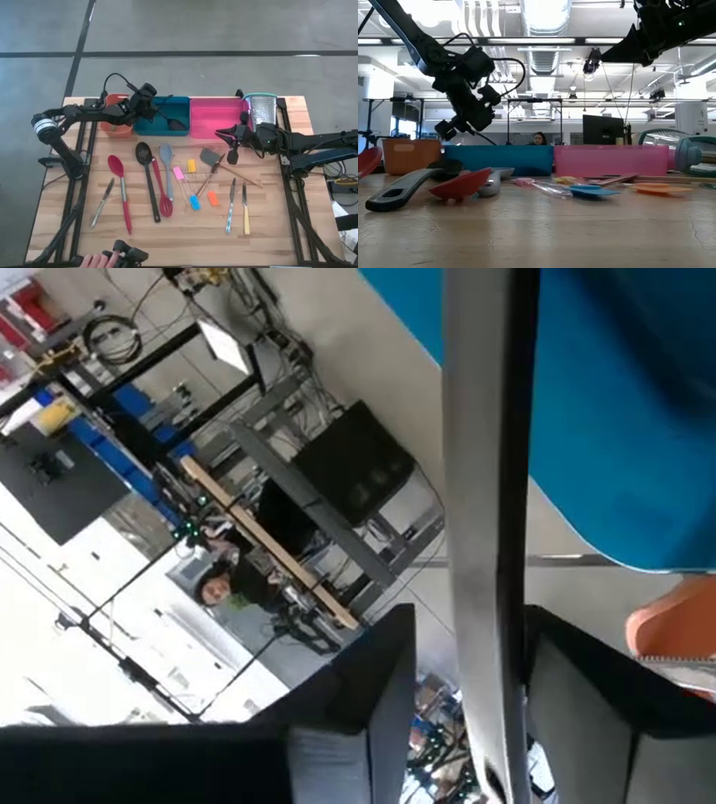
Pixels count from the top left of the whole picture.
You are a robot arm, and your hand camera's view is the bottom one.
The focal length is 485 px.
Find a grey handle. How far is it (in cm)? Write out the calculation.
Pixel: (484, 506)
Edges: (448, 534), (526, 536)
Size in the image = sqrt((526 - 448)**2 + (536 - 534)**2) = 78 px
Real size ~ 1.4 cm
Distance = focal length * real size / size in the image = 485 * 1.4 / 78 = 8.7 cm
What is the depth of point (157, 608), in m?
3.724
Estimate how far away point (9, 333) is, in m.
4.810
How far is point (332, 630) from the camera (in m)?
3.010
